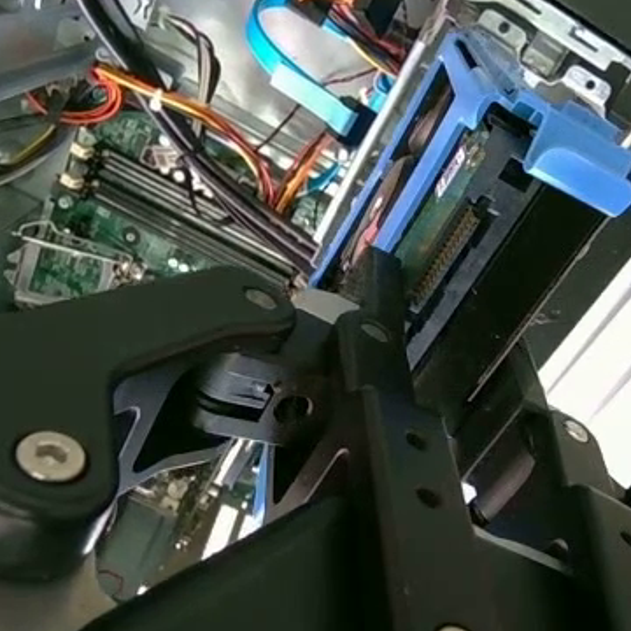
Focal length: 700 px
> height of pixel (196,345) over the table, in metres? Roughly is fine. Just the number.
0.34
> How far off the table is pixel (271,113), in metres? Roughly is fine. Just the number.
0.00
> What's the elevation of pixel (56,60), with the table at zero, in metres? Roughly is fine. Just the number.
0.07
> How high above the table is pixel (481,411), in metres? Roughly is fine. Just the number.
0.30
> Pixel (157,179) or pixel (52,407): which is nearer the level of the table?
pixel (157,179)
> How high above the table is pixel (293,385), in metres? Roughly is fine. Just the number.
0.33
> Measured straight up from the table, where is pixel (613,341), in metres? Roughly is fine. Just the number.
0.00
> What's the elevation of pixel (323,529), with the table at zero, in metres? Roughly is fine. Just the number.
0.36
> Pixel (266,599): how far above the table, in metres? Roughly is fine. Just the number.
0.37
